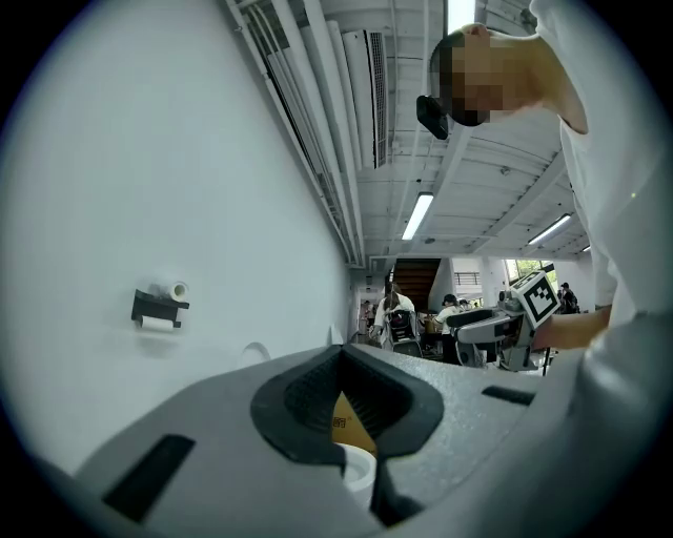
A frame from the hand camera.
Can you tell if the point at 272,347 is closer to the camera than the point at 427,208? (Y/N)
Y.
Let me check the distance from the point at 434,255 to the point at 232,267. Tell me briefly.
About 4.18 meters.
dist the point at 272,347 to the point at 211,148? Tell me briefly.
Roughly 1.28 meters in a straight line.
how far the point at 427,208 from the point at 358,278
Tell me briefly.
About 2.95 meters, straight-line.
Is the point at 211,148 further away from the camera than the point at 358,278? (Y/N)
N.
